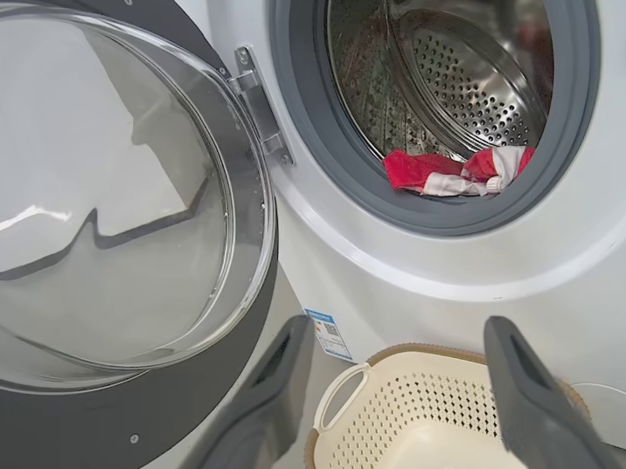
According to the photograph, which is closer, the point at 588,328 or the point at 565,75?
the point at 565,75

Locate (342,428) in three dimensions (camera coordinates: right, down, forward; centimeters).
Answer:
(3.5, 25.3, 53.4)

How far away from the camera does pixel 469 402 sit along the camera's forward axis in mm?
545

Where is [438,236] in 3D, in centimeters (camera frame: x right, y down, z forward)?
(14.5, 0.1, 49.0)

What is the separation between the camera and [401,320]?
0.59 metres

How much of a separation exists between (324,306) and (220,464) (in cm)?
63.9

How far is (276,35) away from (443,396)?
49.7cm

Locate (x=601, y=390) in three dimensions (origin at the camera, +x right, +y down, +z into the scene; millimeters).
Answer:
(319, 172, 415)

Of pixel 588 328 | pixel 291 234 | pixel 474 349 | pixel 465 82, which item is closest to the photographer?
pixel 588 328

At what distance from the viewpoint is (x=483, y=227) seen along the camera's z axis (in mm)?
435

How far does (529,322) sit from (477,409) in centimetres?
17.8

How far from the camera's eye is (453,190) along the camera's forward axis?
1.698ft

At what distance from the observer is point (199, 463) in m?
0.07

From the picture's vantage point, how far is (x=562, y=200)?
0.37m

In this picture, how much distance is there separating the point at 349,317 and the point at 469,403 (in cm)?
22.7

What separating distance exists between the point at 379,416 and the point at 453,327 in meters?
0.18

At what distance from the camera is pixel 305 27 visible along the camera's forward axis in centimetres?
50.3

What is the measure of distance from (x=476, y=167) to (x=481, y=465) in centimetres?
39.3

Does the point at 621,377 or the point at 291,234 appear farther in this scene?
the point at 291,234

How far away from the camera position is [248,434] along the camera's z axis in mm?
74

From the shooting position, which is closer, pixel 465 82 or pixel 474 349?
pixel 474 349

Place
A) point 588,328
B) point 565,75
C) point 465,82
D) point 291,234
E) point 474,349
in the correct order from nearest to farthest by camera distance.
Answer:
point 565,75 → point 588,328 → point 474,349 → point 291,234 → point 465,82

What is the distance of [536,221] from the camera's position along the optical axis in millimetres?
396
